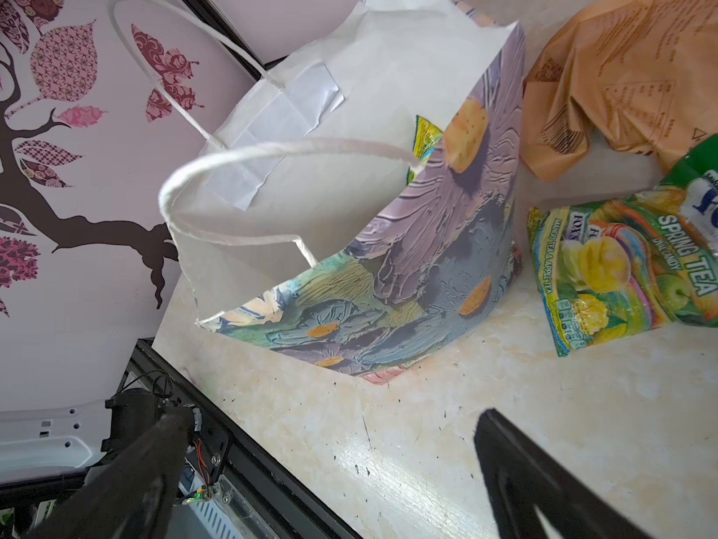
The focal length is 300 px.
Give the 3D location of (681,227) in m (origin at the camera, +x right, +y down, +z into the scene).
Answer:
(0.247, -0.031, 0.259)

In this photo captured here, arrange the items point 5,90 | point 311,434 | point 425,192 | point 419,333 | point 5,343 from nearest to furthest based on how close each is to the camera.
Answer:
1. point 425,192
2. point 419,333
3. point 311,434
4. point 5,90
5. point 5,343

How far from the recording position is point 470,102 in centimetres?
12.1

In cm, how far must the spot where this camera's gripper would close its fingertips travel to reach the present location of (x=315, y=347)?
9.6

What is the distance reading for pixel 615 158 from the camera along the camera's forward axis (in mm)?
321

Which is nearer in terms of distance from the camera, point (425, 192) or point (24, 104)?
point (425, 192)

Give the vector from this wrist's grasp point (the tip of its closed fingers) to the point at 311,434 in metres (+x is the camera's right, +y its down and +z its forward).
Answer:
(-0.053, 0.153, 0.301)

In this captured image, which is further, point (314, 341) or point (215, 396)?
point (215, 396)

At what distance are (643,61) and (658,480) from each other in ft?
1.020

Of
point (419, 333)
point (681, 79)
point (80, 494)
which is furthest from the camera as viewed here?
point (681, 79)

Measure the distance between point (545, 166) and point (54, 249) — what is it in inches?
31.89

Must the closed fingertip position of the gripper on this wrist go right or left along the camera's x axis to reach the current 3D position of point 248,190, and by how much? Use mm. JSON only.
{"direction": "left", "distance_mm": 89}

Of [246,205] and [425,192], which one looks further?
[246,205]

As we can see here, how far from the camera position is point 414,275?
16.4 cm

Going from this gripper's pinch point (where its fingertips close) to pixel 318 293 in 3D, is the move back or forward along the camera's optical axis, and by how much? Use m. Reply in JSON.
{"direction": "forward", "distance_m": 0.044}

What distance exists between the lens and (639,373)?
10.75 inches

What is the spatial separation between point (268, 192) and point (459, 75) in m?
0.175

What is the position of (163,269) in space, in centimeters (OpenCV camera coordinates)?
(-48.7, -0.1, 70.3)

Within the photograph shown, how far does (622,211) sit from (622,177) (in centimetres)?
5.6

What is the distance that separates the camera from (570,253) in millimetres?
286

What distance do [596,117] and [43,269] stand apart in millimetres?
861

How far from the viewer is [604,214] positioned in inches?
11.21

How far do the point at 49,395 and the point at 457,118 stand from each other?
86.1cm

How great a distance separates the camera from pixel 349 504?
1.150 ft

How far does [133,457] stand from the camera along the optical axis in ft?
0.235

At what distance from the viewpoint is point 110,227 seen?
0.598 metres

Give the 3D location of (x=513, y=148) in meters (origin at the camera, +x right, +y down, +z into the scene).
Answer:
(0.080, -0.060, 0.164)
